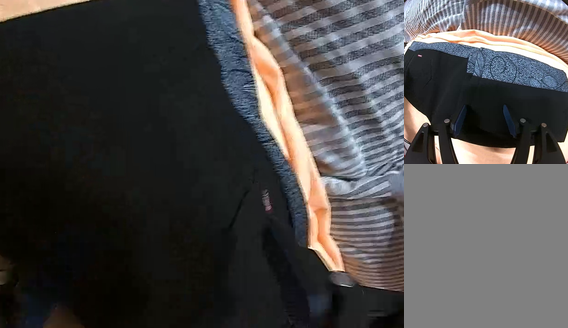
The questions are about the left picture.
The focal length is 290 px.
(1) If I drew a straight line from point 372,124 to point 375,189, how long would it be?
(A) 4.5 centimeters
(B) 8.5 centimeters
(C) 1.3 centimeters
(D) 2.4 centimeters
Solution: B
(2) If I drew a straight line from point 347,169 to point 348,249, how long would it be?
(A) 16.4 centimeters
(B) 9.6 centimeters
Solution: A
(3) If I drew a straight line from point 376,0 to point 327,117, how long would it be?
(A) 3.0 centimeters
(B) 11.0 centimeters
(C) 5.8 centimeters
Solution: B
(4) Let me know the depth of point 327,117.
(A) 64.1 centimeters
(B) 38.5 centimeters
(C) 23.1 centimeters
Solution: C
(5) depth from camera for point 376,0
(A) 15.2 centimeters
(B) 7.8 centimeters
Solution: A
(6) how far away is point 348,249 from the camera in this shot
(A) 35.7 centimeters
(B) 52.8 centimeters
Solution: A
